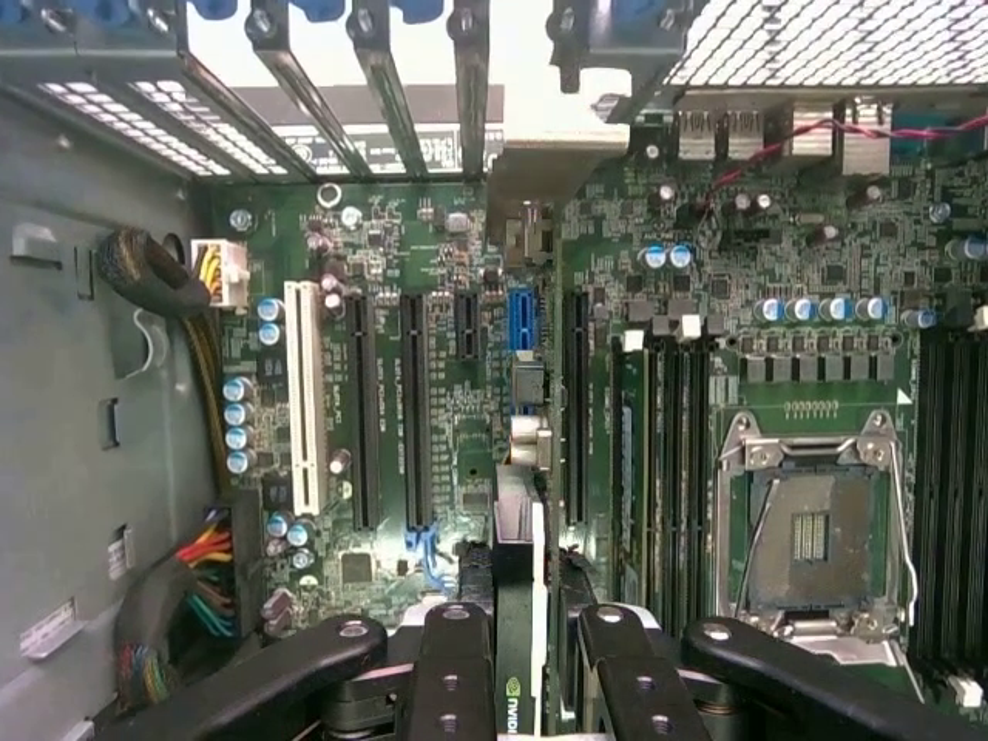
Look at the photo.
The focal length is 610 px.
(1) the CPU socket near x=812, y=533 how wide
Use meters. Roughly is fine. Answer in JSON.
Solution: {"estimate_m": 0.08}
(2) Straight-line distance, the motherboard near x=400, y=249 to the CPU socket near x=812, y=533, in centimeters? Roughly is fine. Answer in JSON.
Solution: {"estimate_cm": 20}
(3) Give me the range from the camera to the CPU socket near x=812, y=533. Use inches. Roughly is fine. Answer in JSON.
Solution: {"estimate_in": 10}
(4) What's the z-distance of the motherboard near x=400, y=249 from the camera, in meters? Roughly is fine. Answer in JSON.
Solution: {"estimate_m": 0.23}
